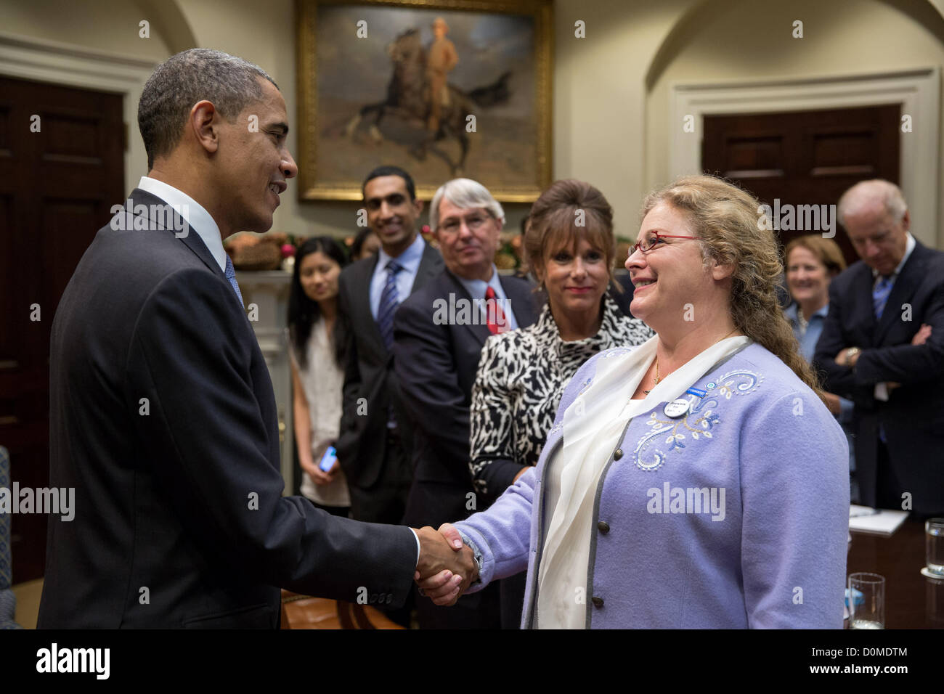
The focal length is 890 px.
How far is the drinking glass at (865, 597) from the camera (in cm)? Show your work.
Endpoints: (865, 572), (865, 629)
Real size ≈ 13.5 cm
Apparent size = 629 − 572 = 57 px
Depth = focal length × real size ÷ apparent size = 890 × 13.5 ÷ 57 = 210.8 cm
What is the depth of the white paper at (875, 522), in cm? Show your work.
Endpoints: (849, 510), (907, 518)
Real size ≈ 19.9 cm
Apparent size = √((907 − 849)² + (518 − 510)²) = 59 px
Depth = focal length × real size ÷ apparent size = 890 × 19.9 ÷ 59 = 300.2 cm
